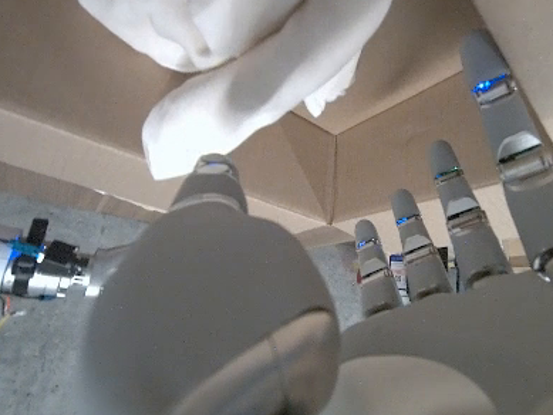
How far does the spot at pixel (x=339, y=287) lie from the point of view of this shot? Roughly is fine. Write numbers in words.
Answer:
one thousand one hundred fifty-four millimetres
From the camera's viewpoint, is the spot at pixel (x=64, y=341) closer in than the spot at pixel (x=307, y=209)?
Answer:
no
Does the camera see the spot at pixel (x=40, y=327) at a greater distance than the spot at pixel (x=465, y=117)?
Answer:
yes
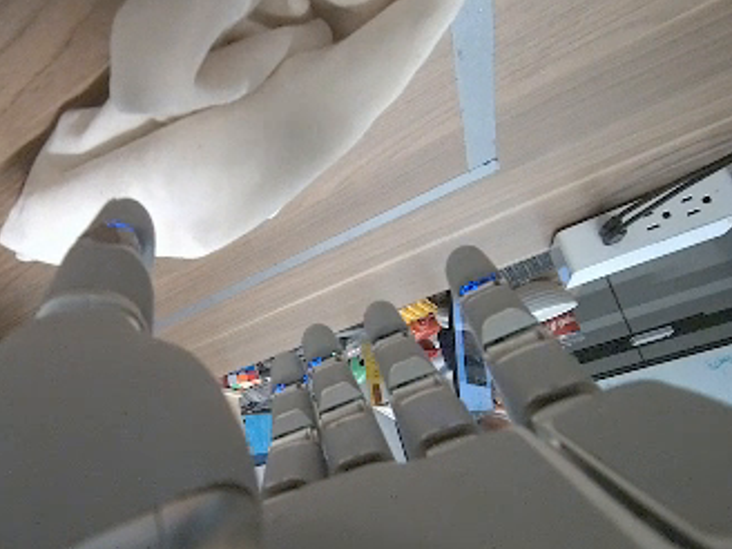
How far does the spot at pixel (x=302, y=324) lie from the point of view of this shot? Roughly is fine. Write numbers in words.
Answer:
five hundred ninety-seven millimetres
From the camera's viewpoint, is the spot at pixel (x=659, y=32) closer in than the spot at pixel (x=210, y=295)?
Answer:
yes
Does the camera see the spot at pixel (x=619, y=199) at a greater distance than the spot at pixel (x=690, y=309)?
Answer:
no
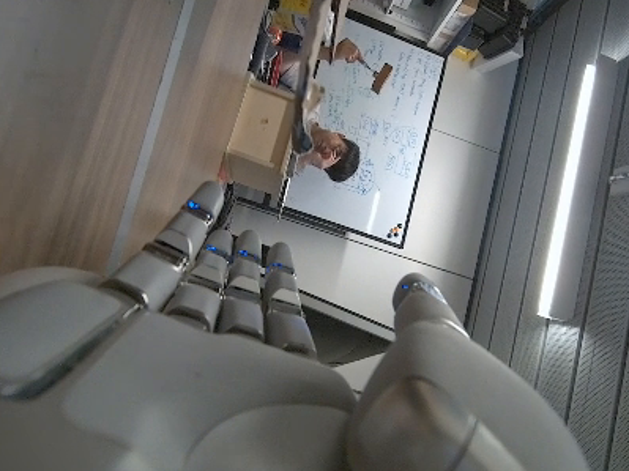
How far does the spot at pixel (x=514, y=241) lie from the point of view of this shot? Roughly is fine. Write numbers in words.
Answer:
two thousand one hundred forty-two millimetres
